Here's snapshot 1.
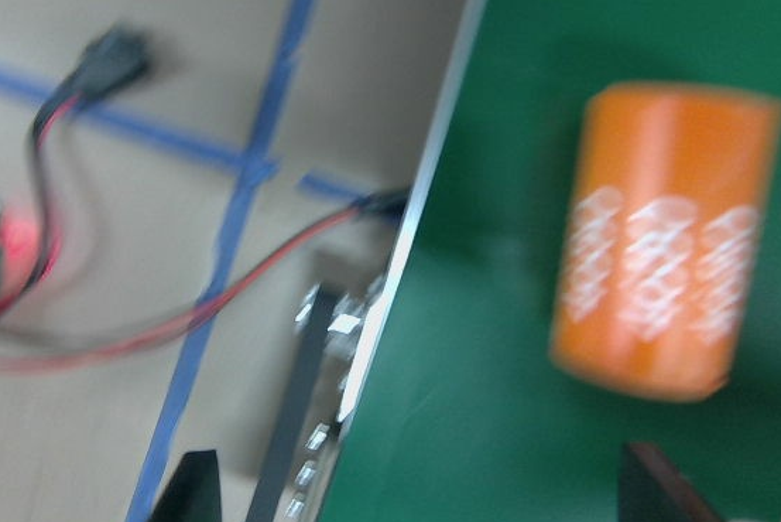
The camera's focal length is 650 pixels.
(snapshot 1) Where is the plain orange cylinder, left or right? right
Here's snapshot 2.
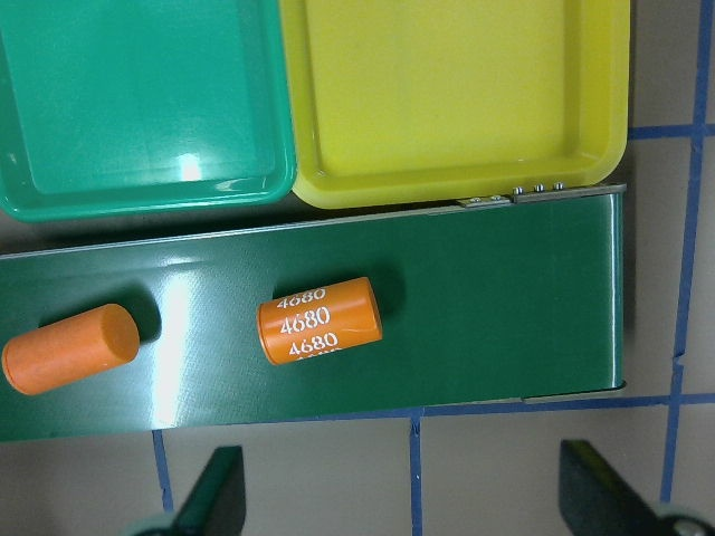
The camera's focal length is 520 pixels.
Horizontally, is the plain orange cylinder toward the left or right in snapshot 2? left
